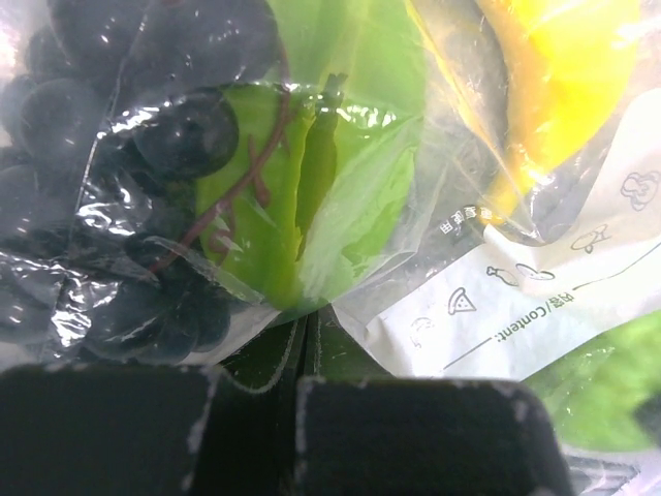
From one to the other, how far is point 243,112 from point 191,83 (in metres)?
0.014

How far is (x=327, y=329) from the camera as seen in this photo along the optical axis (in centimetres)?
10.4

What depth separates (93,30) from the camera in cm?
9.2

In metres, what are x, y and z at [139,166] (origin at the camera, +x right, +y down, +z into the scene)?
(-0.046, -0.020, 0.098)

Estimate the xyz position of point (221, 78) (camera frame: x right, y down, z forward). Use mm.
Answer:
(-27, -43, 100)

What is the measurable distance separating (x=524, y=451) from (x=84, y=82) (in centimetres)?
11.0

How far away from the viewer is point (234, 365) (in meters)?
0.080

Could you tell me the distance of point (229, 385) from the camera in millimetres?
39

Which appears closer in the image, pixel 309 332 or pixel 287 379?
pixel 287 379

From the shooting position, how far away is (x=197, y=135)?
0.100m

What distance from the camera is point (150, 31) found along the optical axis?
95mm

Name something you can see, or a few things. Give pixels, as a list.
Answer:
- banana (558, 72)

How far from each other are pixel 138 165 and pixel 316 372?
6.6 cm

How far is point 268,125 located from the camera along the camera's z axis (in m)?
0.109

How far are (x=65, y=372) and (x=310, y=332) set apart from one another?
0.073 metres

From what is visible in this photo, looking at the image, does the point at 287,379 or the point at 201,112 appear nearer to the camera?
the point at 287,379

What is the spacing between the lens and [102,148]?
95 millimetres
